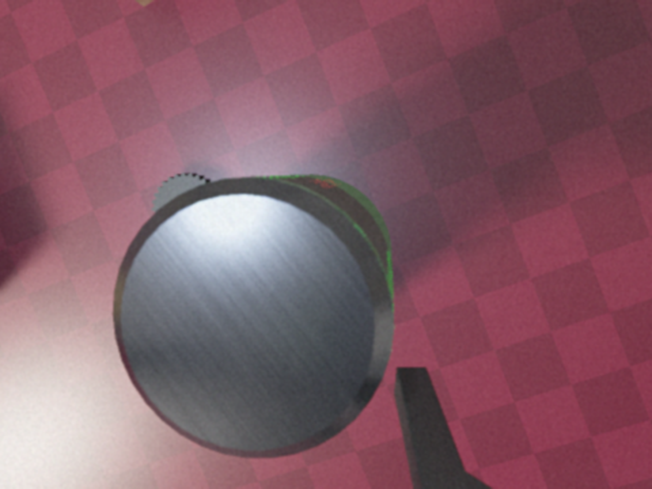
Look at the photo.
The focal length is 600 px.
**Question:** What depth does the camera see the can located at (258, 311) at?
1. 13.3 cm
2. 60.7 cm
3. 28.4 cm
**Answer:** 1. 13.3 cm

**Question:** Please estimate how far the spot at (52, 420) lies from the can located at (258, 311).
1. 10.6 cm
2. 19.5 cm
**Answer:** 2. 19.5 cm

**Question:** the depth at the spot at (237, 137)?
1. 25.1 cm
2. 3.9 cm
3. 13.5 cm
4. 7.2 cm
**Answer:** 1. 25.1 cm

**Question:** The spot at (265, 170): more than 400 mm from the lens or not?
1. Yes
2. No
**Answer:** 2. No

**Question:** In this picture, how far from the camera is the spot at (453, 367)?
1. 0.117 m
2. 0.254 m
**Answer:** 2. 0.254 m

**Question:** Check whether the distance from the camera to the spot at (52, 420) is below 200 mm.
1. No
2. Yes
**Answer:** 1. No

